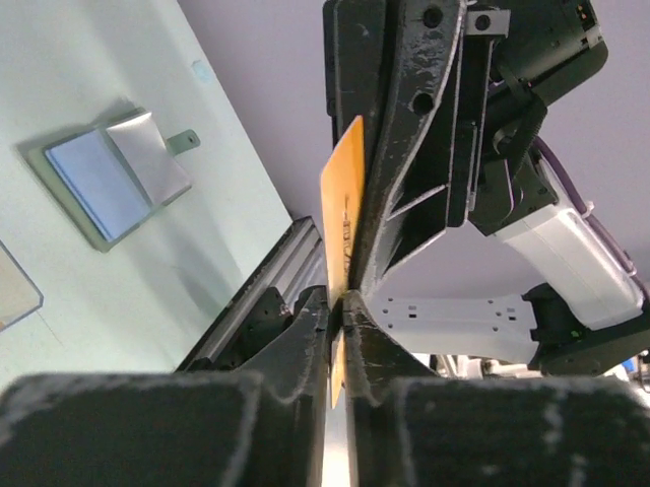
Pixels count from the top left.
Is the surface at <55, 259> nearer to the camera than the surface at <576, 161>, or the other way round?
The surface at <55, 259>.
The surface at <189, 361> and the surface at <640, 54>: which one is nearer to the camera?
The surface at <189, 361>.
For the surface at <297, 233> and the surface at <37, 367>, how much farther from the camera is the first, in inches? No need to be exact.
17 inches.
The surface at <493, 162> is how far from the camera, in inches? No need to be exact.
11 inches.
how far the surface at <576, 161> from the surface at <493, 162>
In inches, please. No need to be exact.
18 inches.
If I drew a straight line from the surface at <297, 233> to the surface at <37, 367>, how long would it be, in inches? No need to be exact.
18 inches.
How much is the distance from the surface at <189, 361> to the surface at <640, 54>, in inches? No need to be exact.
26 inches.
